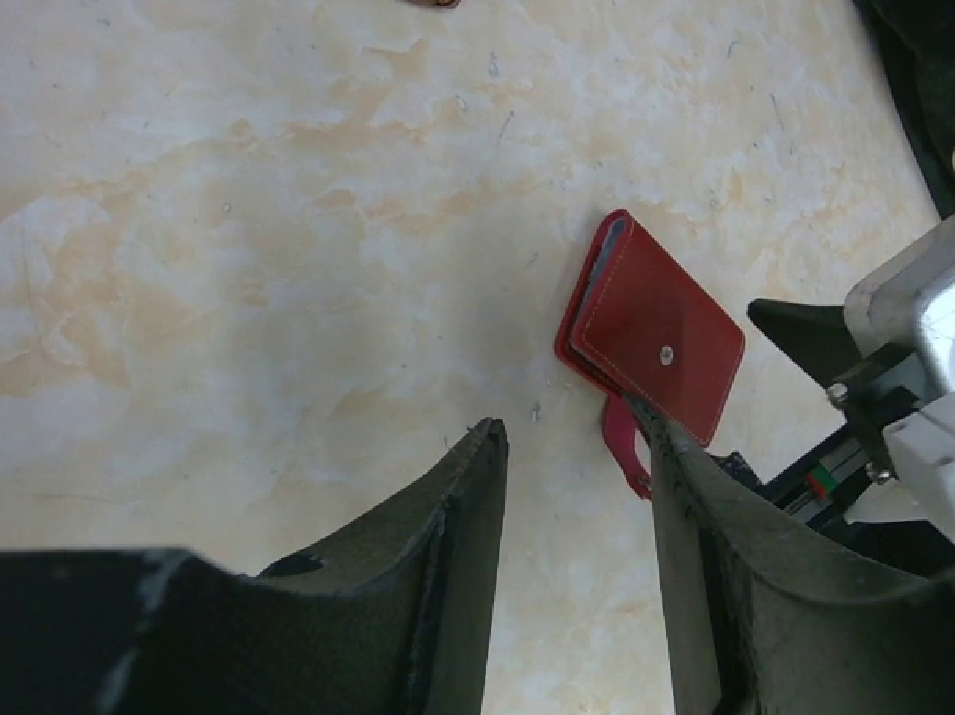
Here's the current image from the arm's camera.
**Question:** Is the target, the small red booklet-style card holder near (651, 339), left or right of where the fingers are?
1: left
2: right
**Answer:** 2

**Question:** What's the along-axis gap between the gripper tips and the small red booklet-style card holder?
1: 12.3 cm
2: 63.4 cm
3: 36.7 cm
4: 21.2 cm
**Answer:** 1

